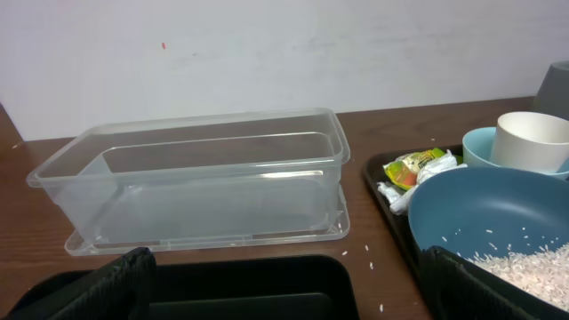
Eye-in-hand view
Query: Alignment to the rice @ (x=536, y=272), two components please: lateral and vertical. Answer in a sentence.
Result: The in-plane displacement between the gripper axis and the rice @ (x=536, y=272) amounts to 8.8 in right and 5.1 in down.
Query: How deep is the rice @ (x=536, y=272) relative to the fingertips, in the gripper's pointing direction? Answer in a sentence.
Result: Moving straight along its axis, the tool tip reaches the level of the rice @ (x=536, y=272) after 4.5 in.
